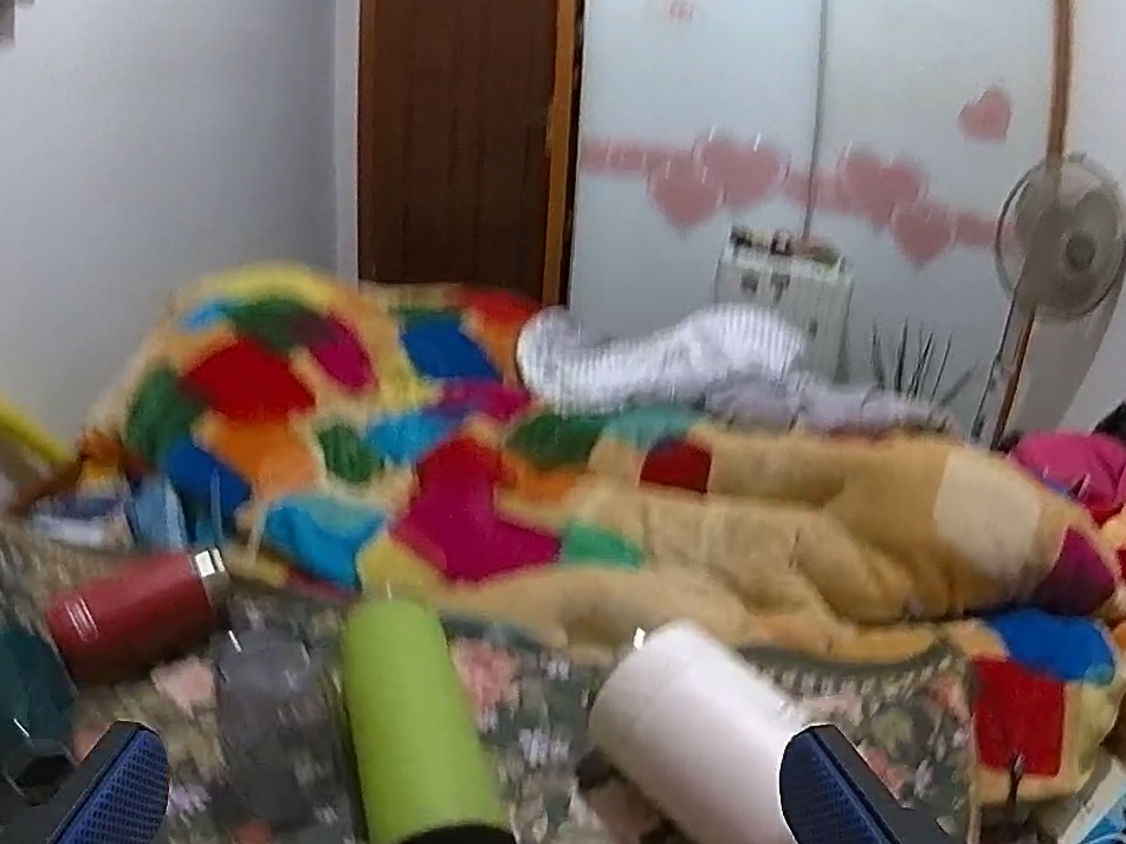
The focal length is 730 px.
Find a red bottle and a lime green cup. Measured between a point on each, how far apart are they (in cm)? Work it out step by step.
Red bottle: pixel (136, 617), depth ≈ 42.9 cm
Lime green cup: pixel (419, 741), depth ≈ 32.8 cm
Gap in the image plane ≈ 19.2 cm
Depth gap = 42.9 − 32.8 = 10.1 cm
Distance = √(gap in the image plane² + depth gap²) = √(19.2² + 10.1²) = 21.7 cm
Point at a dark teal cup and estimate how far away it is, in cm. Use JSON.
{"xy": [21, 699], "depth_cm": 34.3}
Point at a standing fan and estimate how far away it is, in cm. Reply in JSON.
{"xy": [1056, 245], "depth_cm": 117.7}
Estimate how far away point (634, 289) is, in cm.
208.1
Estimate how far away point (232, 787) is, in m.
0.367
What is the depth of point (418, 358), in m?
1.066
